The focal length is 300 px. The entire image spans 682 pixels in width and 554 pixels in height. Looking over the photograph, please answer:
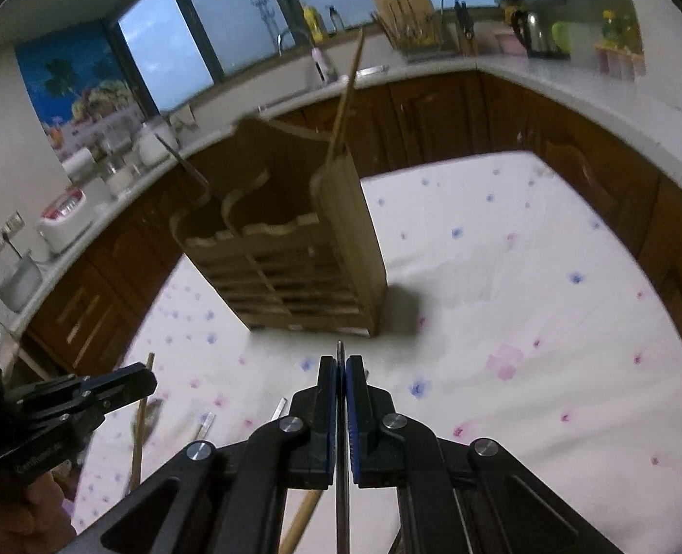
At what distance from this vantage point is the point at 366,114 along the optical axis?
3.522 ft

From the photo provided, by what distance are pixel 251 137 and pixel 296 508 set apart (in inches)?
11.15

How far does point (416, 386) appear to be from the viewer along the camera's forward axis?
0.204 m

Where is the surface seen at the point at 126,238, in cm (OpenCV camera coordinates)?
(-90.4, -16.9, 102.4)

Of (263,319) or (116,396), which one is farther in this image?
(263,319)

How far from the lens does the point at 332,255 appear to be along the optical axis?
0.655 ft

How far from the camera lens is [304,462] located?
0.062m

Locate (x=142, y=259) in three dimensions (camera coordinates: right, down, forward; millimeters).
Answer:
(-863, -82, 1100)

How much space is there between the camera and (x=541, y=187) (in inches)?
12.55

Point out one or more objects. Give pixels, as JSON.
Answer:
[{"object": "thin metal utensil", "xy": [342, 487]}, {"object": "rice cooker", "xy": [64, 221]}]

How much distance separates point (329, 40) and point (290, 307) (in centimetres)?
166.0

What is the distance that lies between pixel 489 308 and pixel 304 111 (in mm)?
1155

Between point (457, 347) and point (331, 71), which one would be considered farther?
point (331, 71)

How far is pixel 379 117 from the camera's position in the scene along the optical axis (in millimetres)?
1076

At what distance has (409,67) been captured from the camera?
1033 mm

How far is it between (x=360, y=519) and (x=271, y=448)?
0.465 ft

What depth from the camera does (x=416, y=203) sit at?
37.6cm

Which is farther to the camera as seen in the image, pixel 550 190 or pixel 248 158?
pixel 550 190
